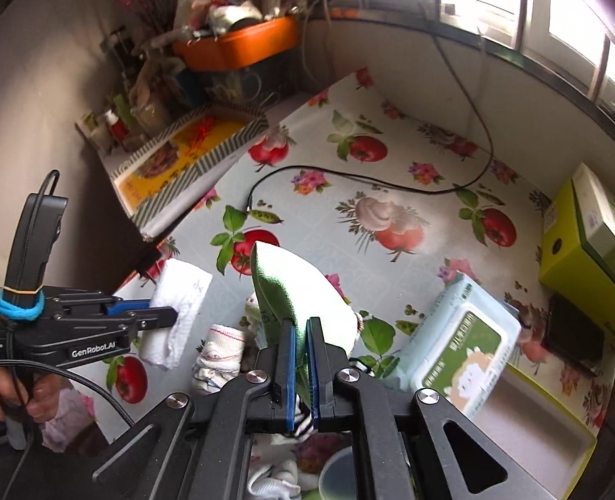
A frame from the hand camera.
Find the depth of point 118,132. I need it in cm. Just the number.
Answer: 51.6
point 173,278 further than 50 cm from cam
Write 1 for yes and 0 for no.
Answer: 0
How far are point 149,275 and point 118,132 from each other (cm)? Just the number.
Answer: 50.4
